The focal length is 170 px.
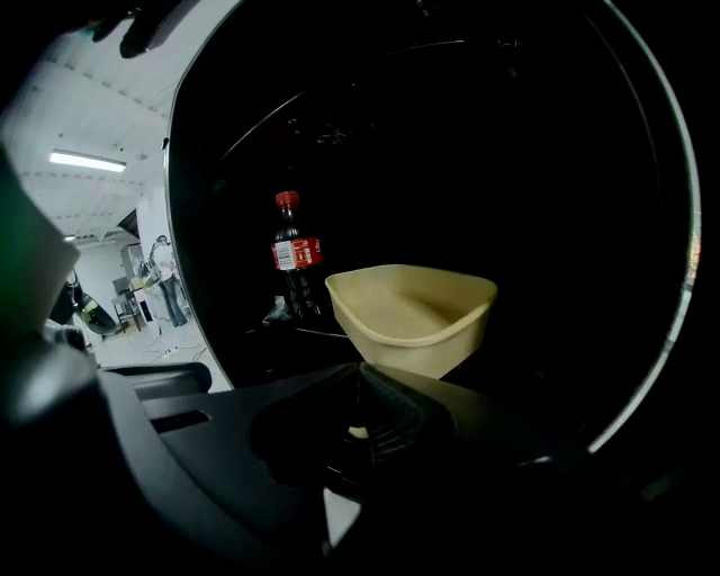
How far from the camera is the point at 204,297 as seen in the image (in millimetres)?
153

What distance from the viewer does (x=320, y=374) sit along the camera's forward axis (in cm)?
8.7

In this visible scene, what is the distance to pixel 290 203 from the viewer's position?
0.583 ft

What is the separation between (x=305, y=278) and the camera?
0.19 m

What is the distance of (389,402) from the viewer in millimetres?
73

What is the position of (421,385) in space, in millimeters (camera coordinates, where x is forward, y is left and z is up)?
(75, -30, -50)

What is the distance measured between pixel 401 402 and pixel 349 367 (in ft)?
0.13

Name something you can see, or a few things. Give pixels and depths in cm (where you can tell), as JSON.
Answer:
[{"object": "mini fridge", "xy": [529, 168]}, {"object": "cola bottle", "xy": [293, 263], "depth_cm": 17.8}]

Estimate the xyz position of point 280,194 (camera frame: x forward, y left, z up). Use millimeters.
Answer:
(174, 92, 105)

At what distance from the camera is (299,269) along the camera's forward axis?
0.18m

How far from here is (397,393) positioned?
0.228 feet

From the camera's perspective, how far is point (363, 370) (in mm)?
95
